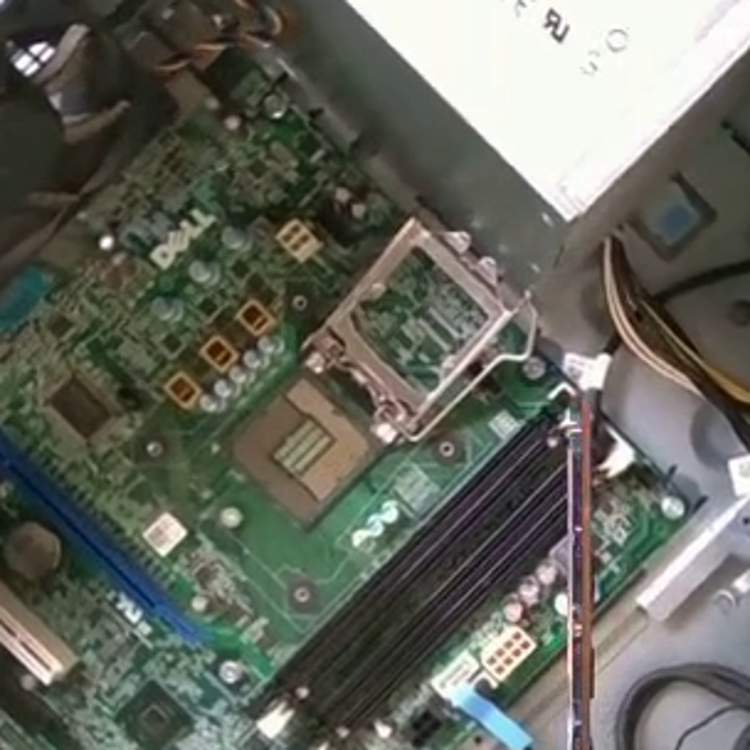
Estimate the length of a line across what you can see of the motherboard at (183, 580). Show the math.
Actual size ≈ 24.6 cm
Edge pixels: (6, 749), (496, 284)
Size in pixels = √((496 - 6)² + (749 - 284)²) = 676 px
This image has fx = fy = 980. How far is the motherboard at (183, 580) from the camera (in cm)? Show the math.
Depth = focal length · actual size / size in pixels = 980 · 24.6 / 676 = 35.7 cm
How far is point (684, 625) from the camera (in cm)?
37.5
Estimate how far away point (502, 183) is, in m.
0.230
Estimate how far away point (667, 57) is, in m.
0.210
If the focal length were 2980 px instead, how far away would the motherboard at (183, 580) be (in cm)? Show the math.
Depth = focal length · actual size / size in pixels = 2980 · 24.6 / 676 = 108.4 cm
